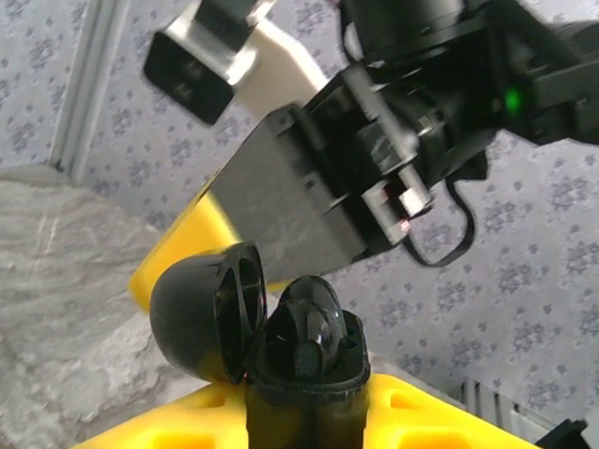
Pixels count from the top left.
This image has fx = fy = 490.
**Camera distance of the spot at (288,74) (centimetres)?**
20.7 centimetres

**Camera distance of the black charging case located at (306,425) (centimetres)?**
7.2 centimetres

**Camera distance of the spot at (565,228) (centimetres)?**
63.0 centimetres

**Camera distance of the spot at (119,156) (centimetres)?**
81.4 centimetres

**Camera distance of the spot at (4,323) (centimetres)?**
43.9 centimetres

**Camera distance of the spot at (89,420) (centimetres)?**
38.5 centimetres

